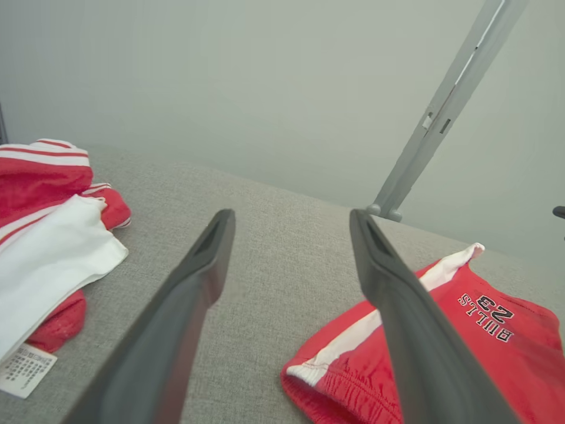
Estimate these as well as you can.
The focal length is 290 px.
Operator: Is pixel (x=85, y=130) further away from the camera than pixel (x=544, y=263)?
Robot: nope
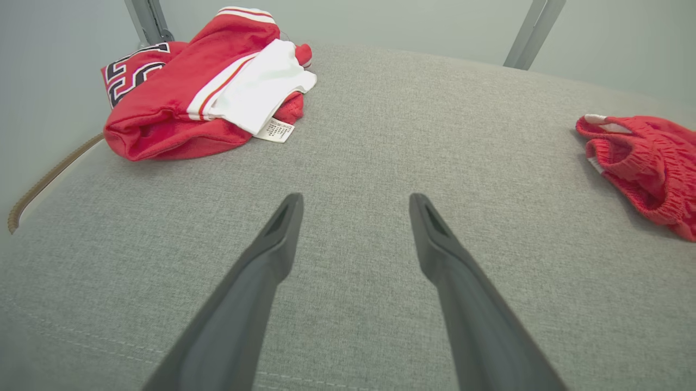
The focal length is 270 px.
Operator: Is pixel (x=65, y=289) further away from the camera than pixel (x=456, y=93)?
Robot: nope
